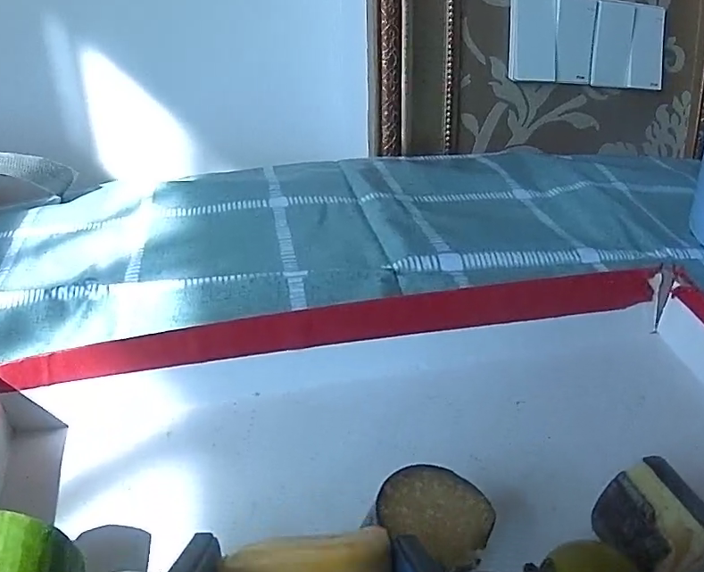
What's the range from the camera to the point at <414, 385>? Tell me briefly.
The distance from the camera to the point at <414, 385> is 27.2 cm.

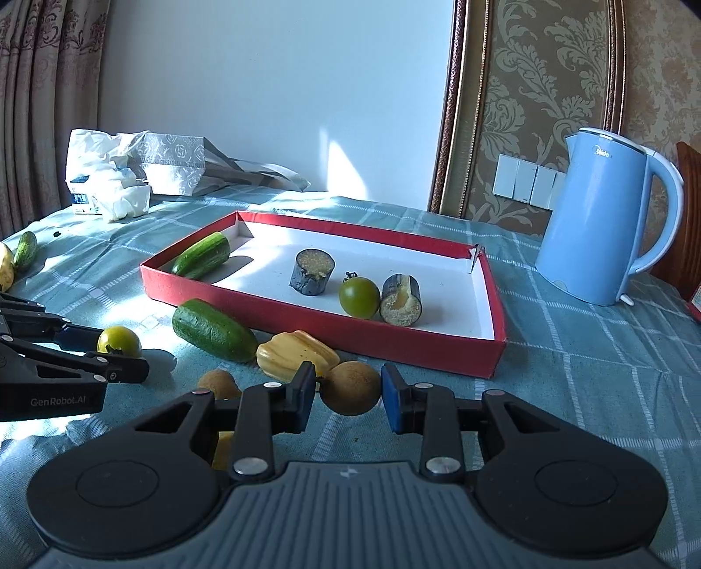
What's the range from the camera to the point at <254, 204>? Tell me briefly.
The distance from the camera to the point at <254, 204> is 52.8 cm.

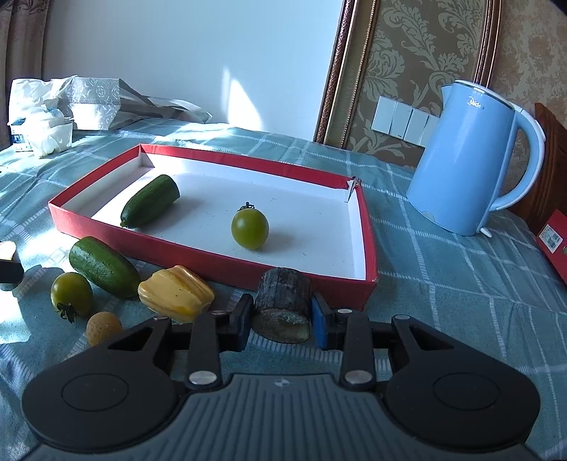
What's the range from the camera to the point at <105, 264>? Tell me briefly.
The distance from the camera to the point at <105, 264> is 16.1 cm.

